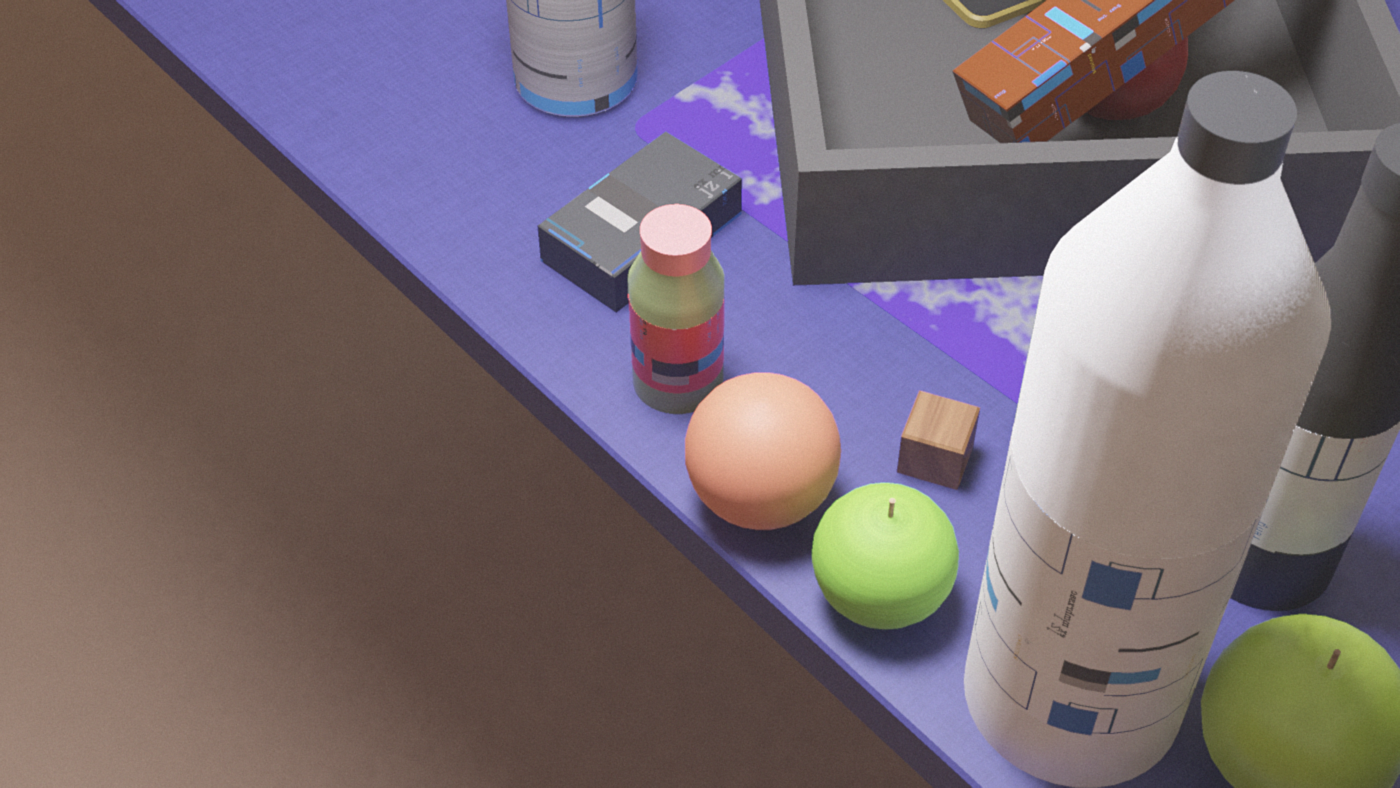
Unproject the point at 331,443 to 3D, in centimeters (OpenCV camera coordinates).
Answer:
(-37.0, 5.0, 187.9)

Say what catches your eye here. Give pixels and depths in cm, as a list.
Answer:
- bottle (676,311): 80.1 cm
- ball (762,451): 76.3 cm

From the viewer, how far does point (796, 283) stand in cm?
90.3

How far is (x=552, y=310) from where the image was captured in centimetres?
89.4

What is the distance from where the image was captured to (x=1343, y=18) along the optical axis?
944 mm

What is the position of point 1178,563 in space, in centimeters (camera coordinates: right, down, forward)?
(15.7, 5.6, 61.5)

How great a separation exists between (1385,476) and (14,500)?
1.40m

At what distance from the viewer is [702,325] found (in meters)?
0.81

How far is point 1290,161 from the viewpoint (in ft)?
2.81

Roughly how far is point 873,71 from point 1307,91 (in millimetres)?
229

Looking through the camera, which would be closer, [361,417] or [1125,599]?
[1125,599]

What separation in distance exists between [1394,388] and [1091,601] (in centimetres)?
14.4

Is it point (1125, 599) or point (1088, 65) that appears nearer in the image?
point (1125, 599)

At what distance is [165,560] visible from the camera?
1.79 meters

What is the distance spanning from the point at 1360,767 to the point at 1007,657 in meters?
0.13

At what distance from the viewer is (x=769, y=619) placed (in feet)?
2.62

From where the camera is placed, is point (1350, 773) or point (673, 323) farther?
point (673, 323)

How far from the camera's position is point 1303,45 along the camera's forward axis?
39.40 inches
